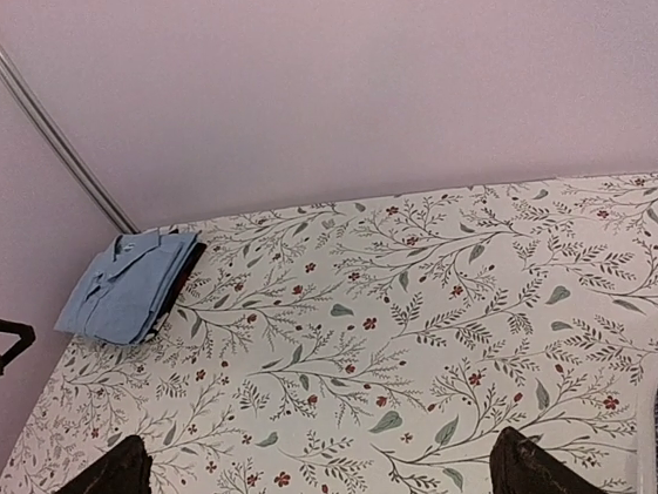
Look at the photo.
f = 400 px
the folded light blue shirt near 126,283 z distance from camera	24 inches
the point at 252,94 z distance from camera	22 inches
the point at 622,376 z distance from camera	12 inches
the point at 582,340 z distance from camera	13 inches
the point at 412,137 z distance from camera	21 inches
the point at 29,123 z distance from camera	26 inches
